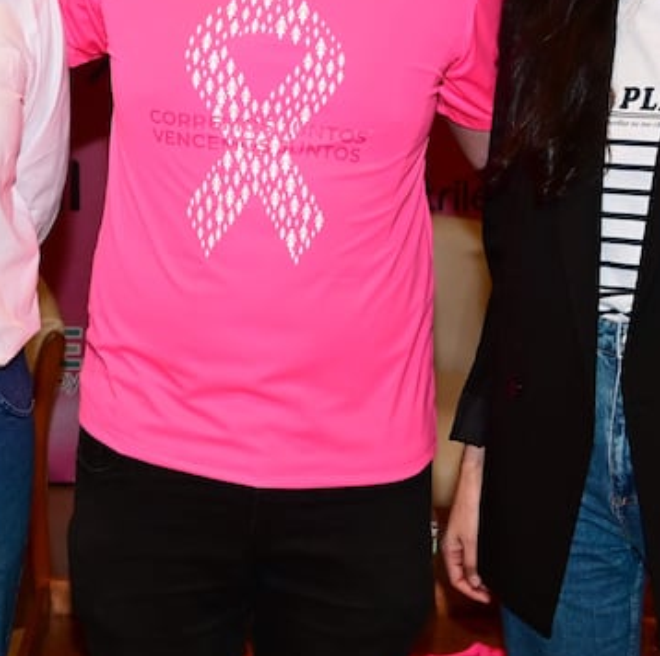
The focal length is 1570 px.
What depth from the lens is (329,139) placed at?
2.02 meters

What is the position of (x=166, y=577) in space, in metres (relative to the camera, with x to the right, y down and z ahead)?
(-0.21, 0.32, 2.04)

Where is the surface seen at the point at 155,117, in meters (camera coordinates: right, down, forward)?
(-0.23, -0.27, 2.02)

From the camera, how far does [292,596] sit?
2083 millimetres

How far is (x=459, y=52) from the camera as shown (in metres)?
2.13

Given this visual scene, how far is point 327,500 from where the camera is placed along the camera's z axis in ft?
6.72

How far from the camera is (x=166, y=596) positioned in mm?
2047

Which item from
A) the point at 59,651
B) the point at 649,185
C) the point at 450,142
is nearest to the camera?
the point at 649,185

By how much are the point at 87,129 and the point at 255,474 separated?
2.87 m

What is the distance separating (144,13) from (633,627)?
1.02 meters

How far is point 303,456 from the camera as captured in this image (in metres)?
2.03

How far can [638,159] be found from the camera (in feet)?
6.31

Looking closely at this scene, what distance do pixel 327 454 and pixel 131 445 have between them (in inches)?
10.0

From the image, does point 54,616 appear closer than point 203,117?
No

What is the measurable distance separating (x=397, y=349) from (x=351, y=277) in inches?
4.8

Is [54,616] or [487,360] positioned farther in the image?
[54,616]

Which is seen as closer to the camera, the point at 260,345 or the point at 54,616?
the point at 260,345

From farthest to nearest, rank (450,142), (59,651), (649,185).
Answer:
(450,142) > (59,651) > (649,185)

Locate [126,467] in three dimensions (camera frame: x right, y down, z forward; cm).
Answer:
(-27, 18, 205)

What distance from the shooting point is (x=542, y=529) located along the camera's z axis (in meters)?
1.99

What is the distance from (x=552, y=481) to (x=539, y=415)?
8 centimetres

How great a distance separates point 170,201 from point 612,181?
1.83ft

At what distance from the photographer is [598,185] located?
1.93 m
